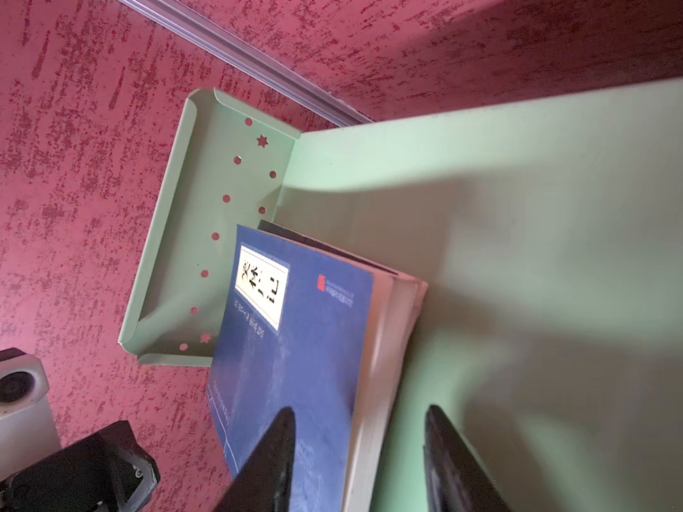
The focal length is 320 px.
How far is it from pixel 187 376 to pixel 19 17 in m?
0.580

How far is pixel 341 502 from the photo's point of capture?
104mm

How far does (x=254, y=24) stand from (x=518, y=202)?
522 millimetres

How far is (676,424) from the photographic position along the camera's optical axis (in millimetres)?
63

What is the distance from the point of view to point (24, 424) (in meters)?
0.245

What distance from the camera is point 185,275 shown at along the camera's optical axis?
0.848ft

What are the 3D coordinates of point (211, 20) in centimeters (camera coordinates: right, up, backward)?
(-20.7, 35.6, -51.0)

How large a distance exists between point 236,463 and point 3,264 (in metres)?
0.539

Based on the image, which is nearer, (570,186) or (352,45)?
(570,186)

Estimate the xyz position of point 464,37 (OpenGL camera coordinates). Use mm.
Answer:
(136, 226, -338)

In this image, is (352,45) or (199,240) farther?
(352,45)

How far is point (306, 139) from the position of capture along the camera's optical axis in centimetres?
25.3

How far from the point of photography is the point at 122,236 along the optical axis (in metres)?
0.548

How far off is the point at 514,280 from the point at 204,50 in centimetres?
63.2

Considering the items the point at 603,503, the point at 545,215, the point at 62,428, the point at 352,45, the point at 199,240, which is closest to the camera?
the point at 603,503

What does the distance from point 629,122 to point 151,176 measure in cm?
62.2

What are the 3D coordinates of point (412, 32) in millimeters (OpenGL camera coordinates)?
(83, 243, -359)

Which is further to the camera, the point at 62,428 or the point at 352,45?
the point at 62,428

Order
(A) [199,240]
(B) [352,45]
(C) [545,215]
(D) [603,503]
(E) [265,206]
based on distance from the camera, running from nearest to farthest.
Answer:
(D) [603,503] < (C) [545,215] < (A) [199,240] < (E) [265,206] < (B) [352,45]

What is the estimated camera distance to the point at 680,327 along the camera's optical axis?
6.4cm

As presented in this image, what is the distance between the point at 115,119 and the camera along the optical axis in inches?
20.05

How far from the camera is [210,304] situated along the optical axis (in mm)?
275

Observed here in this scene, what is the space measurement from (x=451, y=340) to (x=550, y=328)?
3.3 centimetres
